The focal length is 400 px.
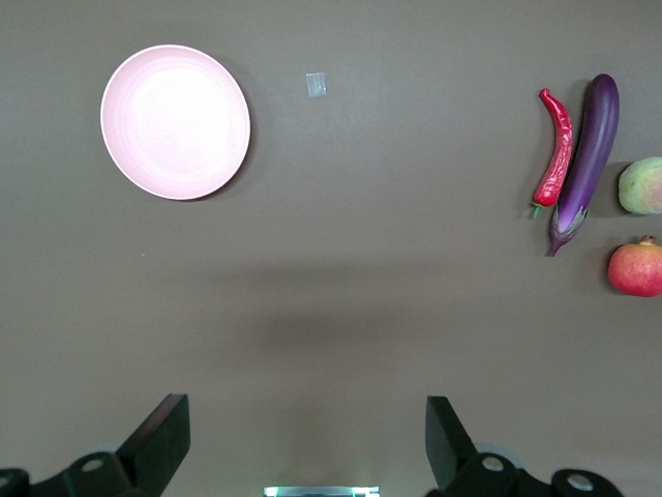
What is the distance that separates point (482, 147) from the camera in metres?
0.57

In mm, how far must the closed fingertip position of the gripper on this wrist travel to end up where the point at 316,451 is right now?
567

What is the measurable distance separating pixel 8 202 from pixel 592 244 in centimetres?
86.2

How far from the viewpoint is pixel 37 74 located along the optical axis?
1.781ft

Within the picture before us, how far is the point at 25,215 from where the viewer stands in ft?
1.91

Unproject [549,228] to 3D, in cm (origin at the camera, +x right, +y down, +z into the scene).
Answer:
(31.9, -3.7, 59.1)

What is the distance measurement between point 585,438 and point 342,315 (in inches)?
18.12

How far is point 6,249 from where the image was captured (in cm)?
59.1

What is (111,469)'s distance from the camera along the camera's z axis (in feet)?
0.33

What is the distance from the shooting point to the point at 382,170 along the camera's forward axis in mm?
572

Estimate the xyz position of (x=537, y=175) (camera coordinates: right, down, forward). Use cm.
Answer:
(29.3, -11.2, 57.5)

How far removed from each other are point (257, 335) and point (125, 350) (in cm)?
20.9

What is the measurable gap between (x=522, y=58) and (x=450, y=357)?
445 mm

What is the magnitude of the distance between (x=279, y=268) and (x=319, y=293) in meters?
0.07

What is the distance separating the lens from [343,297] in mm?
610

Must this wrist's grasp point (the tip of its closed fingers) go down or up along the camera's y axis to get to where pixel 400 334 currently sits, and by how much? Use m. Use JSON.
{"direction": "down", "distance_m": 0.065}

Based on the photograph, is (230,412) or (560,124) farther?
(230,412)

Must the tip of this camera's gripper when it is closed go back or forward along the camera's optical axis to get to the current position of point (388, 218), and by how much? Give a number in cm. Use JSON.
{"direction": "forward", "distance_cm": 42.2}

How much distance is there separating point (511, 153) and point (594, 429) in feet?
1.56

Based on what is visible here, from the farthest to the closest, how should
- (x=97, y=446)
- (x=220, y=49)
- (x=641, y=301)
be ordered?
(x=97, y=446), (x=641, y=301), (x=220, y=49)

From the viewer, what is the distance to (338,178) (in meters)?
0.57

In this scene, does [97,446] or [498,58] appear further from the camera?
[97,446]

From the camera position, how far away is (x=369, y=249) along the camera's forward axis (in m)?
0.59

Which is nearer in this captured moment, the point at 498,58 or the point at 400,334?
the point at 498,58

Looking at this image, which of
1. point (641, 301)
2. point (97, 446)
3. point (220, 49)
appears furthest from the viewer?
point (97, 446)

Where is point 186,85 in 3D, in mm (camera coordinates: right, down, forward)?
(-200, -227, 541)

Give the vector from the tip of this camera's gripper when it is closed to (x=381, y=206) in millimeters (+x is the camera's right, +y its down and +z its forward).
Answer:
(78, -129, 418)
